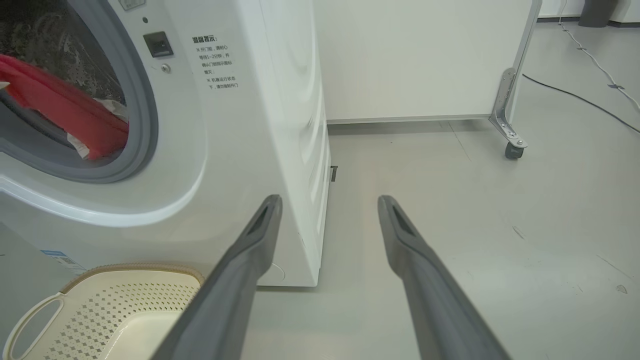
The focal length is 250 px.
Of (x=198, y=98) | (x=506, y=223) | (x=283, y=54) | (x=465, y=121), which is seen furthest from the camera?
(x=465, y=121)

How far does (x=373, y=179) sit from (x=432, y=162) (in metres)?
0.213

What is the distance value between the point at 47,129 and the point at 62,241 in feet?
0.694

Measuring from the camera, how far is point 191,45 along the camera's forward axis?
21.2 cm

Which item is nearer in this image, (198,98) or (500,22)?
(198,98)

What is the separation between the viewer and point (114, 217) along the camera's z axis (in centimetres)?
40.4

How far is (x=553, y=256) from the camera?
1.705 feet

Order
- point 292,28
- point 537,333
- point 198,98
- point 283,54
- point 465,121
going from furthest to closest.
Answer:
point 465,121 > point 537,333 > point 292,28 > point 283,54 > point 198,98

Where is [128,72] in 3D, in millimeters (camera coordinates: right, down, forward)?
(-194, -127, 246)

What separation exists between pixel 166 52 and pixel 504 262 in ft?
2.234

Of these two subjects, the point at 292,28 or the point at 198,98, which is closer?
the point at 198,98

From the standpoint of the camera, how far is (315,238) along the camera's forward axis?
49.9 cm

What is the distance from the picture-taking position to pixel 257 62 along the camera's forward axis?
0.737ft

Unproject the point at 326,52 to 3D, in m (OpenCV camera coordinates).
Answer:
(0.022, -0.446, 0.758)

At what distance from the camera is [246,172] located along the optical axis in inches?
12.00

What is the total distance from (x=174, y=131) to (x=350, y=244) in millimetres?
443

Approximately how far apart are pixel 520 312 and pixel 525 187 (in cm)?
39.2

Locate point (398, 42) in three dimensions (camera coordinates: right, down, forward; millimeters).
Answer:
(230, -453, 716)

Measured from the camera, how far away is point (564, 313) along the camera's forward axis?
432 millimetres

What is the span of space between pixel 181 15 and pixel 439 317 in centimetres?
26.6

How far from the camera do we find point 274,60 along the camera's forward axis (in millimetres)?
265

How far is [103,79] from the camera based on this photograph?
59.8 cm

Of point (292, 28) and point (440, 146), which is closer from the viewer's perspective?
point (292, 28)
